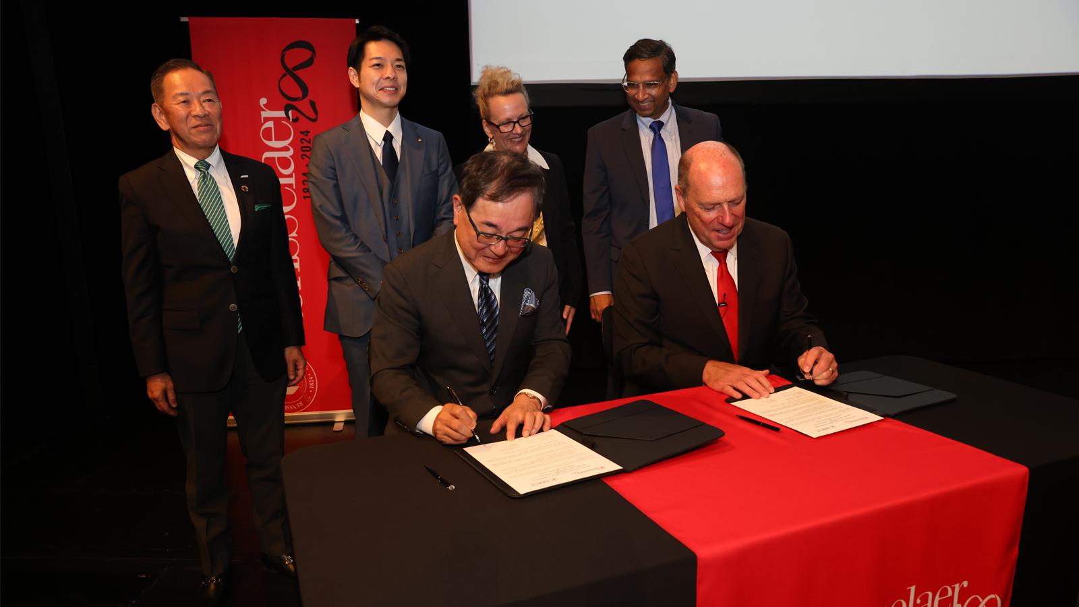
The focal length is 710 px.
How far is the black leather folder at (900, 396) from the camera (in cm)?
191.1
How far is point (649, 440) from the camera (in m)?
1.639
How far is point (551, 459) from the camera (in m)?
1.511
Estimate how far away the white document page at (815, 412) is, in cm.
180.3
